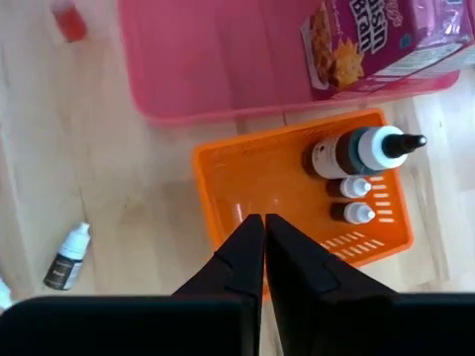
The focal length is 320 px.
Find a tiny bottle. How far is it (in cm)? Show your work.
Location: (59, 280)
Edge pixels: (60, 251), (81, 262)
Apparent span = √((81 − 60)² + (262 − 251)²) = 24 px
Physical span ≈ 1.6 cm
Depth = focal length × physical span ÷ apparent span = 320 × 1.6 ÷ 24 = 21.3 cm
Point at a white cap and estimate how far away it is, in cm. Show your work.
Location: (358, 213)
Edge pixels: (344, 213), (374, 213)
Apparent span = 374 − 344 = 30 px
Physical span ≈ 2.3 cm
Depth = focal length × physical span ÷ apparent span = 320 × 2.3 ÷ 30 = 24.5 cm
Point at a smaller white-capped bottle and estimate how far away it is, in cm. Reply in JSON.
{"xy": [352, 188], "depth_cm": 25.7}
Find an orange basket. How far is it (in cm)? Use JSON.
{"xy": [253, 178], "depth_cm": 27.8}
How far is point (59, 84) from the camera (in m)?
0.247
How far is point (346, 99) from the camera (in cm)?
28.4
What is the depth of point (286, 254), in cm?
7.8
